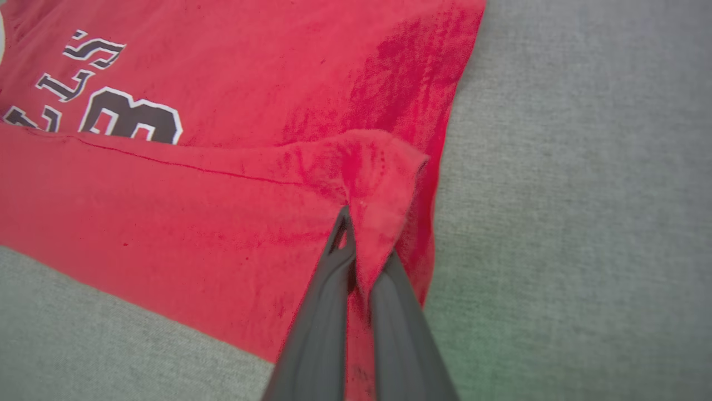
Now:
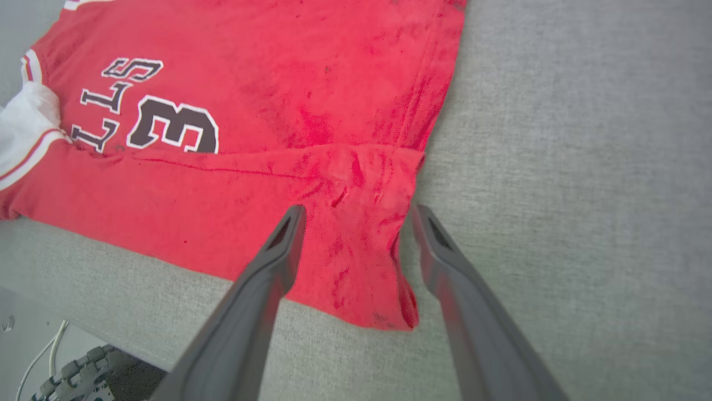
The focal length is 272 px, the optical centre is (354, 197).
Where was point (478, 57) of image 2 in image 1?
[465, 184]
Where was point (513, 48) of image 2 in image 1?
[511, 175]
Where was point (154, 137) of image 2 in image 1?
moved
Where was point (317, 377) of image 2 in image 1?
out of view
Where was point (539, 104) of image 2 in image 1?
[543, 264]
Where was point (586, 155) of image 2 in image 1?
[600, 345]
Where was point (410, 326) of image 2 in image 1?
out of view
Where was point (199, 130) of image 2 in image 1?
moved
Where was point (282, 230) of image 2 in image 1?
on the gripper
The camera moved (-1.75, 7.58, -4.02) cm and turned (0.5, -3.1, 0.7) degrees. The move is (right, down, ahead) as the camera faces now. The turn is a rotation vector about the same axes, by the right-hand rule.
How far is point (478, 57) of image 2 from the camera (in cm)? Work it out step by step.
In image 1: (465, 184)
Lens distortion: small
Without the rotation = (465, 184) rotated by (-0.5, 3.1, -0.7) degrees = (482, 185)
Shift in y = 185 - 57 = 128 px
Pixels from centre = 185 - 197 = -12 px
Depth = (focal length * move down - pixels from centre * move ahead) / shift = (272 * 7.58 - (-12) * (-4.02)) / 128 = (2061.76 - 48.24) / 128 = 2013.52 / 128 = 15.7 cm
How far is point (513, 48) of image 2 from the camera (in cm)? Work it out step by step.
In image 1: (511, 175)
Lens distortion: small
Without the rotation = (511, 175) rotated by (-0.5, 3.1, -0.7) degrees = (531, 175)
Shift in y = 175 - 48 = 127 px
Pixels from centre = 175 - 197 = -22 px
Depth = (focal length * move down - pixels from centre * move ahead) / shift = (272 * 7.58 - (-22) * (-4.02)) / 127 = (2061.76 - 88.44) / 127 = 1973.32 / 127 = 15.5 cm
